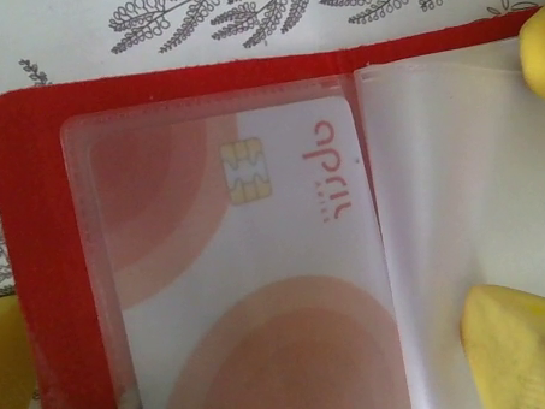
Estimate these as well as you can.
[INFO] fingertip-to-card holder located at 35,215 lateral offset (centimeters): left 3.9
[INFO] the card holder located at 35,215 vert. offset from the gripper axis, wrist cam (centimeters): up 2.4
[INFO] gripper-frame in-plane fingertip move to the credit card located at 250,252 (centimeters): left 0.0, then up 1.1
[INFO] sensor-to-card holder located at 35,215 distance (centimeters): 8.4
